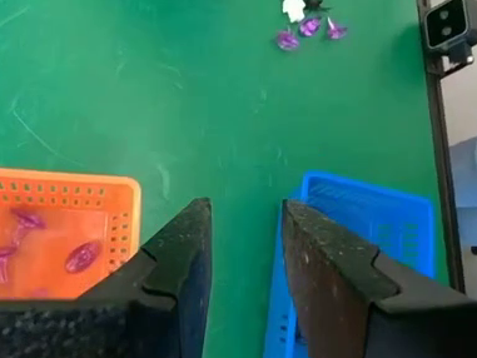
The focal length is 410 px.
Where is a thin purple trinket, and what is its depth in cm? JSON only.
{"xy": [84, 254], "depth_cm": 26.6}
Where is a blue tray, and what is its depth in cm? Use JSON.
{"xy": [384, 214], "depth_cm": 32.1}
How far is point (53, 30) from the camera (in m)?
0.299
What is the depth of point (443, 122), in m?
0.409
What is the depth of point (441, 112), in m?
0.411
